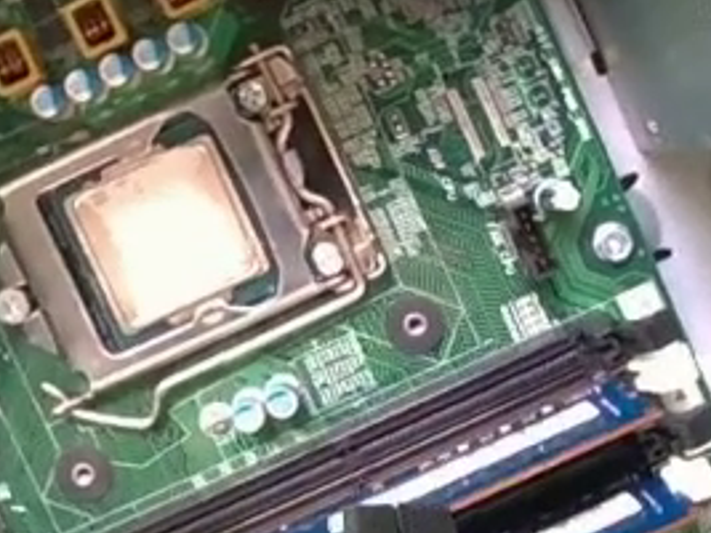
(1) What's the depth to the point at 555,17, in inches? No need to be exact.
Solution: 9 in.
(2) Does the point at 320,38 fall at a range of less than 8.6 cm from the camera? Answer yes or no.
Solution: No.
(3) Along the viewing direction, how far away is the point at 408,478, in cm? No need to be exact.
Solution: 21 cm.
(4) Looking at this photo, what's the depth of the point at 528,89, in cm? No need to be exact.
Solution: 21 cm.
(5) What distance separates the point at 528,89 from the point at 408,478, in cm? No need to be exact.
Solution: 8 cm.
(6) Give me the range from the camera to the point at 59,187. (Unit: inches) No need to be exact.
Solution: 8 in.
